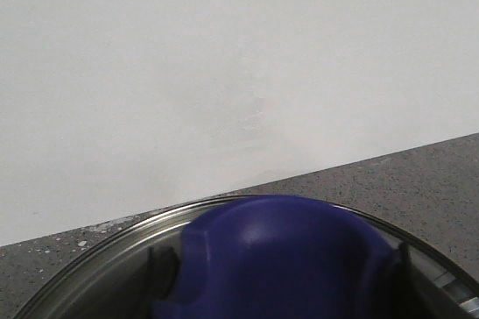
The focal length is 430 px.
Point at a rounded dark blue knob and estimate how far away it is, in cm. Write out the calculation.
Pixel: (278, 298)
Edge pixels: (172, 290), (389, 290)
Size in pixels = 389 - 172 = 217 px
True size ≈ 5.1 cm
Depth = focal length · true size / size in pixels = 430 · 5.1 / 217 = 10.1 cm
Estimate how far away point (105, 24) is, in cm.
30.3
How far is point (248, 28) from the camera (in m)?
0.348
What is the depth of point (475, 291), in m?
0.162
